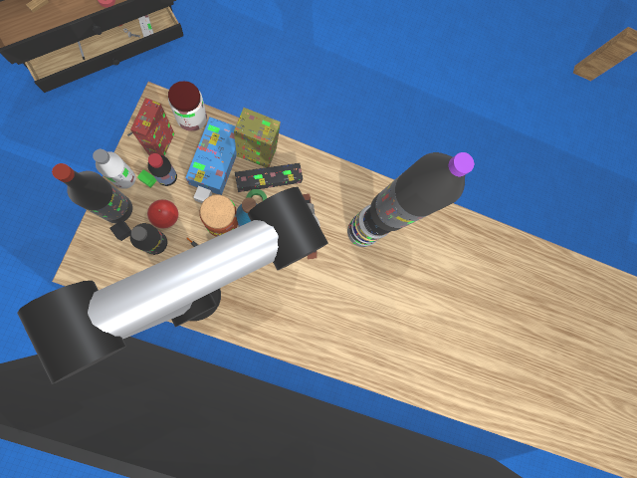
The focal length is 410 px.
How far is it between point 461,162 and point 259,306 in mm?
653

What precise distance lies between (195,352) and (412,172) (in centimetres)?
144.7

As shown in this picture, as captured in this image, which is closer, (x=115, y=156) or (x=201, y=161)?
(x=115, y=156)

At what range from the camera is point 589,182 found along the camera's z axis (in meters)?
2.203

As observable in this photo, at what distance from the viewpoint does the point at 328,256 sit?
1086 mm

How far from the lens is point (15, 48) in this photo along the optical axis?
1483mm

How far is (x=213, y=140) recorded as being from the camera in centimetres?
102.1

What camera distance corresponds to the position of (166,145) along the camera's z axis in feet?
3.420

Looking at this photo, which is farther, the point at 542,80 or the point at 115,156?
the point at 542,80

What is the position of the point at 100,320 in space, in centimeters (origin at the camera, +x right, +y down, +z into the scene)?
(-28.0, 10.4, 52.0)

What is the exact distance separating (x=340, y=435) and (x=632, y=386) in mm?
873

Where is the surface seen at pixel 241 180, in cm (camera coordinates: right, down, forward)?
(-19.7, -14.9, 103.8)

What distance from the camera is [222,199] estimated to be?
0.933 m

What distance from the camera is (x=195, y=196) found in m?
1.021

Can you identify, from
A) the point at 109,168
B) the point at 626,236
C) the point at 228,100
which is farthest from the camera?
the point at 626,236

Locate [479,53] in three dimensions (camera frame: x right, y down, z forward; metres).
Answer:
(0.876, -1.012, 2.214)

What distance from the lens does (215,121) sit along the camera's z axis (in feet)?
3.377

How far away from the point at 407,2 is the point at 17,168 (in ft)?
6.815

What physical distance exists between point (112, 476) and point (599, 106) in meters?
3.029

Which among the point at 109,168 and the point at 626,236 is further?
the point at 626,236

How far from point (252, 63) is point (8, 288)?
1.472 m

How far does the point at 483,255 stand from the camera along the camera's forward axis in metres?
1.156

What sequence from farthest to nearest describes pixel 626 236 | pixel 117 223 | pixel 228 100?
pixel 626 236, pixel 228 100, pixel 117 223
